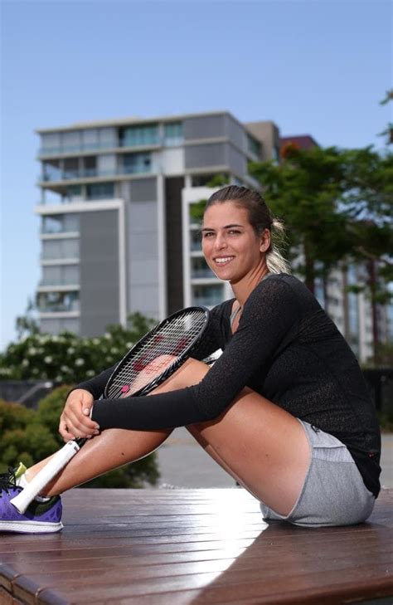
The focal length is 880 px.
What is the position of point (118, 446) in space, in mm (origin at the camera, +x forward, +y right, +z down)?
(2746, -242, 448)

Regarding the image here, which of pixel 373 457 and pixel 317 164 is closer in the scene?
pixel 373 457

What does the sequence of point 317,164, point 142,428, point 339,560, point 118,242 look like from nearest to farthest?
point 339,560, point 142,428, point 317,164, point 118,242

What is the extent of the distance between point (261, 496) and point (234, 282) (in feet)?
2.50

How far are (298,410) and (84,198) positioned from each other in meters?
72.3

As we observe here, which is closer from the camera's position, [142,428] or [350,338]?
[142,428]

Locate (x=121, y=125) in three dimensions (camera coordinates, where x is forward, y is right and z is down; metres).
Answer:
(73.50, -6.27, -14.75)

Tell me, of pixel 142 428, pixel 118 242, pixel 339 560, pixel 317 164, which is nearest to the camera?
pixel 339 560

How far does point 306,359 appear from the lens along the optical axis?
111 inches

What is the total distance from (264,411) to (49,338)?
19330mm

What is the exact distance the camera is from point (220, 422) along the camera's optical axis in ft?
8.89

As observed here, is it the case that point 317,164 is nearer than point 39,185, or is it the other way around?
point 317,164

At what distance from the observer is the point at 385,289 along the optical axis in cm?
2038

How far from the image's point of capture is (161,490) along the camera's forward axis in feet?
14.9

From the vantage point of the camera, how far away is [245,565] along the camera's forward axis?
7.17 ft

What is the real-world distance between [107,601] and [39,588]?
0.20m

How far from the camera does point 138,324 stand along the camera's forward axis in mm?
45219

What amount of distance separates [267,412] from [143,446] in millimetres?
405

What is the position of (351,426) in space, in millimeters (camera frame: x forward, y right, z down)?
(2807, 496, 397)

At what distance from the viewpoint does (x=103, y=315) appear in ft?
232

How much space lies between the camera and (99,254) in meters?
72.0

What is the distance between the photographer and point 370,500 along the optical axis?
2.89 m

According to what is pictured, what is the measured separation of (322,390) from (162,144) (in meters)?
70.2
